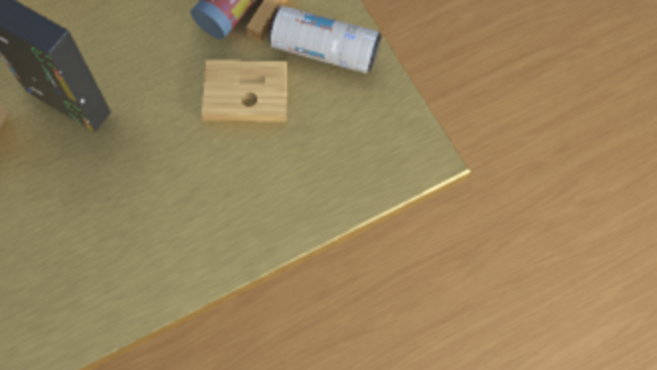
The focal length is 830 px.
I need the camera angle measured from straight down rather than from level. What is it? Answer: 20 degrees.
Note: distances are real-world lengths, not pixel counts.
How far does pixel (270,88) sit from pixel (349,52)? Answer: 4in.
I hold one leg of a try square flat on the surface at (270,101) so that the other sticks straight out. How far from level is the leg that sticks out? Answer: 90 degrees.
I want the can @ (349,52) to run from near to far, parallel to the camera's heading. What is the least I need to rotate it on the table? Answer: 75 degrees.
